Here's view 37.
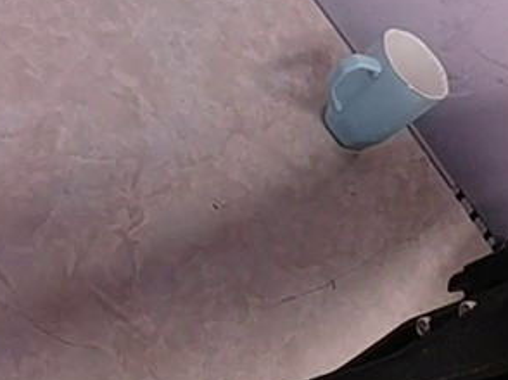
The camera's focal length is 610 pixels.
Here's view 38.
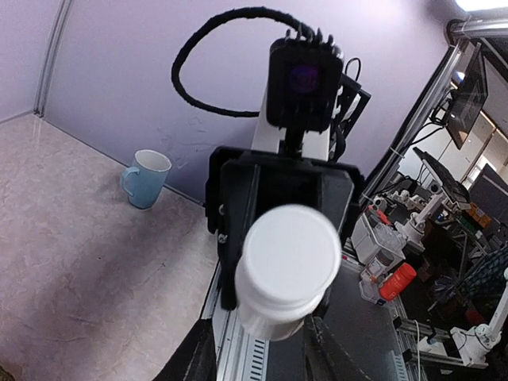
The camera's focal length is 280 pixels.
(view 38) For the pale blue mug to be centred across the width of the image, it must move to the right.
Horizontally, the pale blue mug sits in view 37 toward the right.
